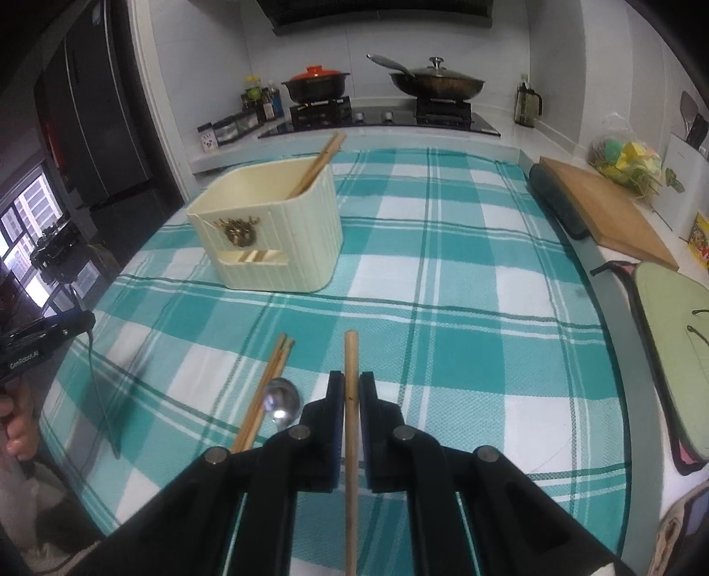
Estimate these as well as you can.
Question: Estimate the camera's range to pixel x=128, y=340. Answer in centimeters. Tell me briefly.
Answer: From the lens, pixel x=128, y=340 is about 31.0 cm away.

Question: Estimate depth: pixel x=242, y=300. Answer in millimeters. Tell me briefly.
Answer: Pixel x=242, y=300 has a depth from the camera of 331 mm.

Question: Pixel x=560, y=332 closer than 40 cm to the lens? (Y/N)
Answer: Y

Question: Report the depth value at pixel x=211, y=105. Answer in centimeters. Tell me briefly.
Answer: Along the camera's viewing axis, pixel x=211, y=105 is 73.0 cm out.

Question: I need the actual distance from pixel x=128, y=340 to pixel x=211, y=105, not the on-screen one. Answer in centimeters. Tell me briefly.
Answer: The actual distance between pixel x=128, y=340 and pixel x=211, y=105 is close to 94.5 cm.

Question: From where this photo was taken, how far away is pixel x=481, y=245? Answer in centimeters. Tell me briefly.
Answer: Pixel x=481, y=245 lies at roughly 34.9 cm from the camera.

